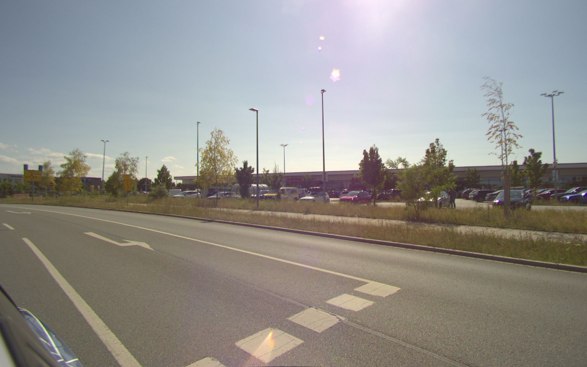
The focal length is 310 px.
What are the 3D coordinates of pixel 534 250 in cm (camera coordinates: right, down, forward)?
(582, 158, 724)

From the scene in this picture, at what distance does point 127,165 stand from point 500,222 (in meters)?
40.0

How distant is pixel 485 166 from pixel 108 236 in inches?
2723

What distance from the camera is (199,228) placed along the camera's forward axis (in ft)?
41.0

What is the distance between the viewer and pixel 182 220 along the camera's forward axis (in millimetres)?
15887

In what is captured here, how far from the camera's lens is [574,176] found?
59447 millimetres

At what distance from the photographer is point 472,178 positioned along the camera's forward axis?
197 ft

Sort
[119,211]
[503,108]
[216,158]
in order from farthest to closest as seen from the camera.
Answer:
[216,158], [119,211], [503,108]

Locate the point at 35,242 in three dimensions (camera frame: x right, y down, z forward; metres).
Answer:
(-7.11, 1.64, 8.56)

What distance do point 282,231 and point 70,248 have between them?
6.59m

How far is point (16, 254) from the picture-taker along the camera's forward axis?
22.9ft

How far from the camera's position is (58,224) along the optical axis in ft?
44.1

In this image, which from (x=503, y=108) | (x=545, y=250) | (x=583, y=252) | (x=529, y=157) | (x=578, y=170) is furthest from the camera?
(x=578, y=170)

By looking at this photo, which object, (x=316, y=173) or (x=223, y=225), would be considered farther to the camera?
(x=316, y=173)

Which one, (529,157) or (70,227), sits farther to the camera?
(529,157)

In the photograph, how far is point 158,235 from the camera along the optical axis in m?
9.99

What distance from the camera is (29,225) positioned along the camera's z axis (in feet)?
42.0

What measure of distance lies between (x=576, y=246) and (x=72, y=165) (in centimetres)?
5664

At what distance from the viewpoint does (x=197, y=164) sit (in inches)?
1130

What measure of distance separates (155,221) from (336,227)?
8.85 meters

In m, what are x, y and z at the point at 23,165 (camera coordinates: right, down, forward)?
(-32.76, -2.03, 37.63)

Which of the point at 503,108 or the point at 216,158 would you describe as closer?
the point at 503,108

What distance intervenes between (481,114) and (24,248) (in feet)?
57.8
